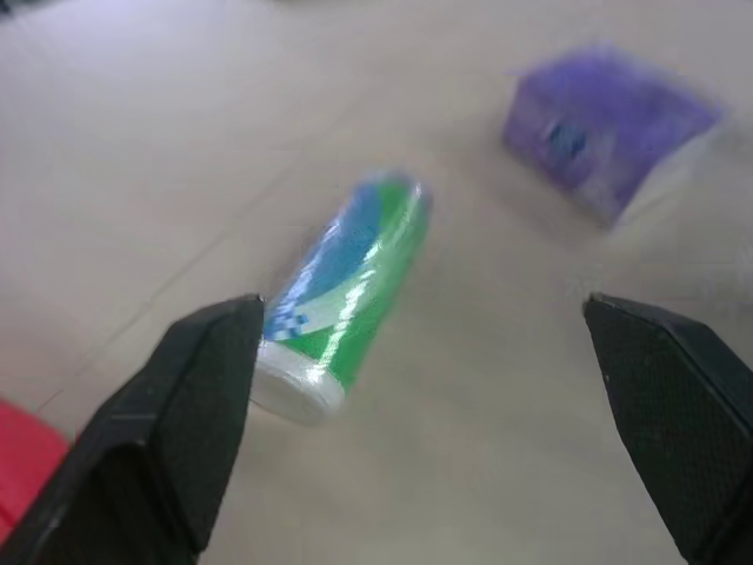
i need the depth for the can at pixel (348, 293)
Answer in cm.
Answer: Roughly 21.2 centimeters.
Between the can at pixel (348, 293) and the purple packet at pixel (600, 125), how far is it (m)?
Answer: Just about 0.187 meters.
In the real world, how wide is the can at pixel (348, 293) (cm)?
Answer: About 4.7 centimeters, judging by the image.
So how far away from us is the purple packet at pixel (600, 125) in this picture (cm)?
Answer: Somewhere near 27.4 centimeters.
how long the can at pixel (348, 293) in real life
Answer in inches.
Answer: Approximately 5.6 inches.
